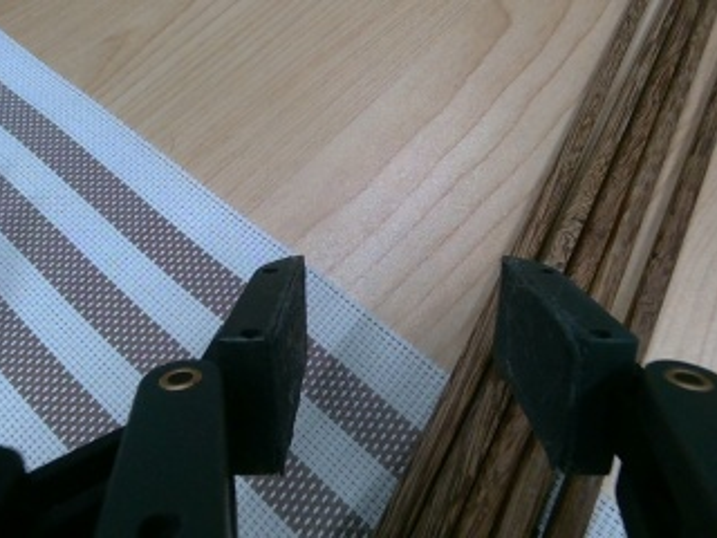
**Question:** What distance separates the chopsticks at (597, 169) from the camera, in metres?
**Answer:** About 0.133 metres

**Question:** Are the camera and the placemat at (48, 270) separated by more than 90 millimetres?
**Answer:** Yes

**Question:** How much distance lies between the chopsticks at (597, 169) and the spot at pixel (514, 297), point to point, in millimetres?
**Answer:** About 66 millimetres

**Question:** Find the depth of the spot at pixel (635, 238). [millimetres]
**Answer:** About 125 millimetres

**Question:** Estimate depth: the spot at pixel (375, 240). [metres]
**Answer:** About 0.132 metres

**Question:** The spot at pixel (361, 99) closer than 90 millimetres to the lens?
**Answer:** No

